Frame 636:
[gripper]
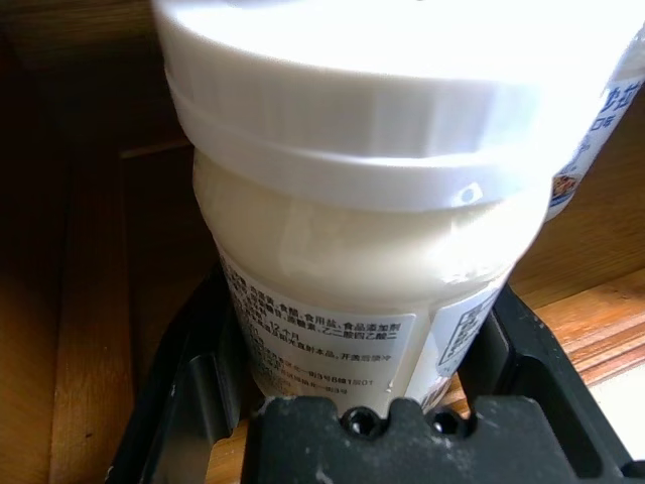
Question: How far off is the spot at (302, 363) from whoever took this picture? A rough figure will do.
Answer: 7 centimetres

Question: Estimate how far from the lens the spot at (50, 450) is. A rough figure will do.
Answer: 10 centimetres

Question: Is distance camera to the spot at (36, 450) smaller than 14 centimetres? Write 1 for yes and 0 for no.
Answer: 1

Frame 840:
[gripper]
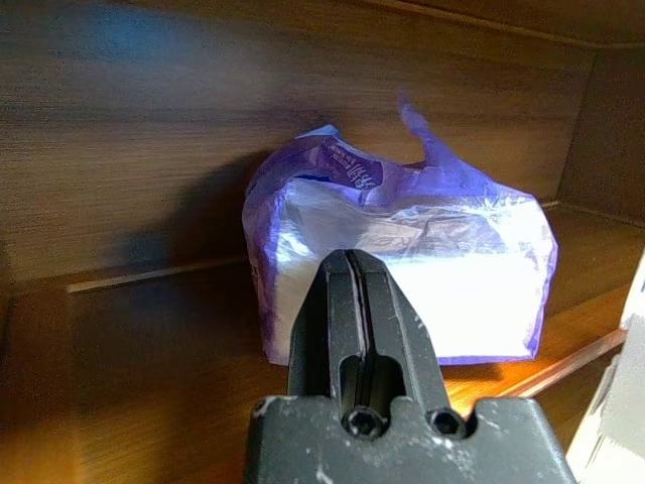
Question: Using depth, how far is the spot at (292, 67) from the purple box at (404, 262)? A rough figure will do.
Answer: 18 centimetres

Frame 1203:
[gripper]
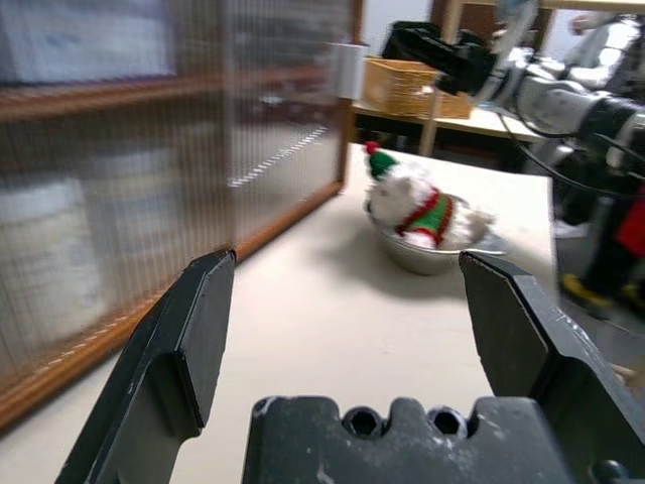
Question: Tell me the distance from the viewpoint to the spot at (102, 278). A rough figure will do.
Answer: 25 centimetres

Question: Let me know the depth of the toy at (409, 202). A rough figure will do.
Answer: 38 centimetres

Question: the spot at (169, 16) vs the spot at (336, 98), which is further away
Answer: The spot at (336, 98)

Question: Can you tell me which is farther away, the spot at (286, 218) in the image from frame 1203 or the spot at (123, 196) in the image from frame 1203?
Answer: The spot at (286, 218) in the image from frame 1203

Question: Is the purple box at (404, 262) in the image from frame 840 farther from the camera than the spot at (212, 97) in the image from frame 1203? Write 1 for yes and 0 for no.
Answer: 0

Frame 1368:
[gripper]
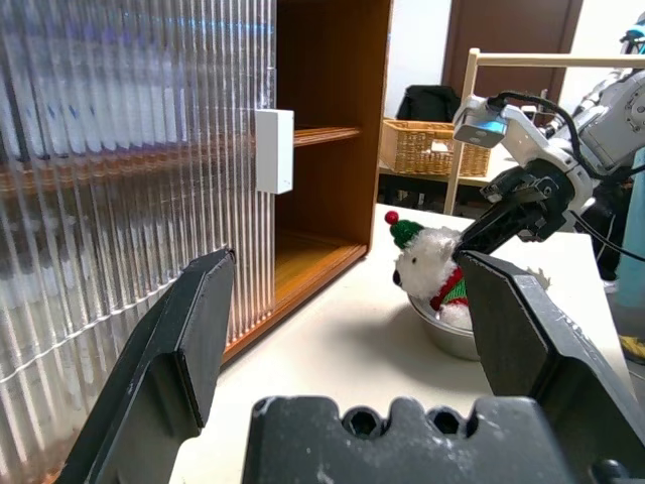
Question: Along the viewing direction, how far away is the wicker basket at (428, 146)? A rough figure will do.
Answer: 107 centimetres

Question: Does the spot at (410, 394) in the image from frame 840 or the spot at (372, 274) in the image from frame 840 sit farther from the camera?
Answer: The spot at (372, 274) in the image from frame 840

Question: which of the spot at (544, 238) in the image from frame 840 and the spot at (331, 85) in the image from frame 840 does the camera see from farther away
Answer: The spot at (331, 85) in the image from frame 840

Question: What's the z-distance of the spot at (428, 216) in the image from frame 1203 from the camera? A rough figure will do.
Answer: 39 centimetres

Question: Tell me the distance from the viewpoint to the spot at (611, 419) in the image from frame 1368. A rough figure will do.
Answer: 6 centimetres

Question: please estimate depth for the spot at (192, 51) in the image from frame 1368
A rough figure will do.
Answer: 24 centimetres

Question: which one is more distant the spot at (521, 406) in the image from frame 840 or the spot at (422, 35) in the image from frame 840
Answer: The spot at (422, 35) in the image from frame 840

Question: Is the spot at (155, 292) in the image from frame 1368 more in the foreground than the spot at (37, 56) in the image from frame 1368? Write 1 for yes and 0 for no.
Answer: 0

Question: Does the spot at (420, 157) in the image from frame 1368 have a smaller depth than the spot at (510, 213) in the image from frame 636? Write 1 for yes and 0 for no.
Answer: 0

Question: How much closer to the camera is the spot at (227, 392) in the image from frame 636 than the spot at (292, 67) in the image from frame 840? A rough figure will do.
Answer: 18 centimetres

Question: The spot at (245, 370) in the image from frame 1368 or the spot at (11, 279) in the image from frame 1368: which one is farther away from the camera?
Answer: The spot at (245, 370) in the image from frame 1368

